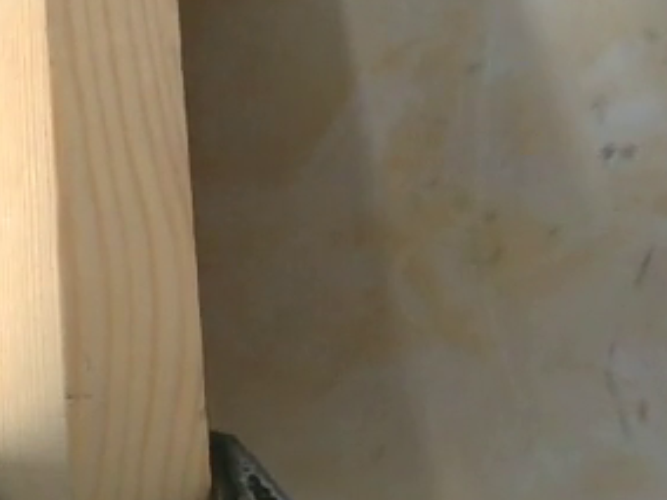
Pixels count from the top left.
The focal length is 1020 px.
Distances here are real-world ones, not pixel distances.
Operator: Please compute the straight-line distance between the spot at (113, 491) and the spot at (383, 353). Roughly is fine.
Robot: Looks like 97 mm.
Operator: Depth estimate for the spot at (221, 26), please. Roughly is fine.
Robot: 205 mm or so.
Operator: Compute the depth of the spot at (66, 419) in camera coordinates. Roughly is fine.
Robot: 106 mm, roughly.
